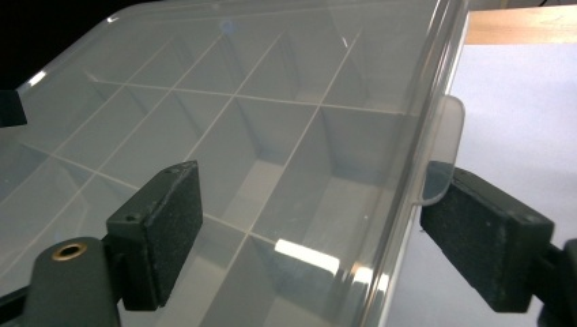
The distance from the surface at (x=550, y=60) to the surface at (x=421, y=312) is 0.201 meters.
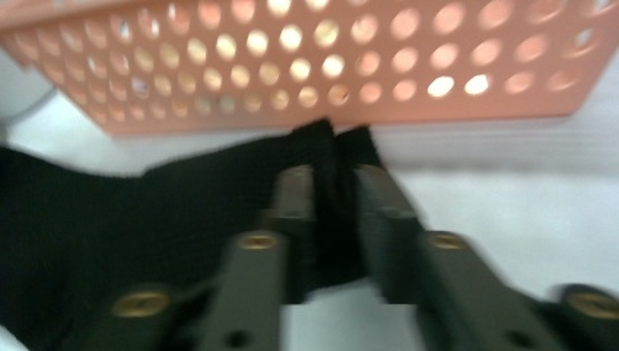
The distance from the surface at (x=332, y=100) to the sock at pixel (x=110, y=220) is 0.116 meters.
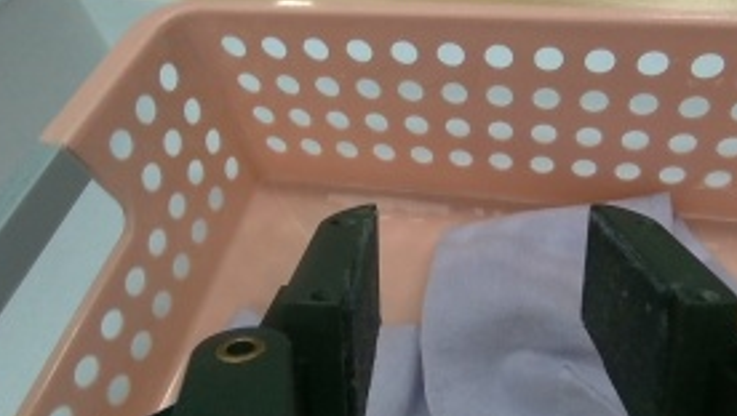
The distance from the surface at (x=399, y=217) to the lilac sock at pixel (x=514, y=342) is 0.076 meters.
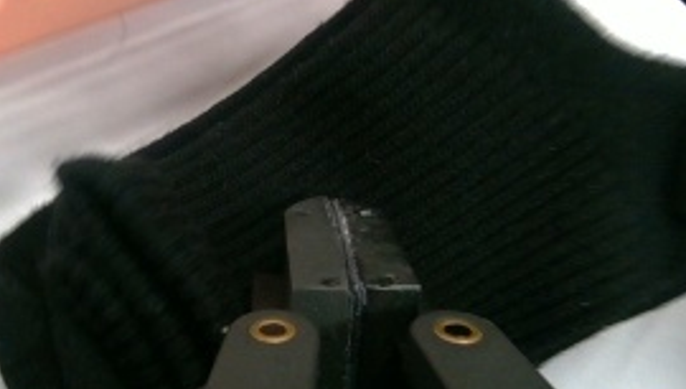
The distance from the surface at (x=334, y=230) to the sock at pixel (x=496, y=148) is 0.034 meters.
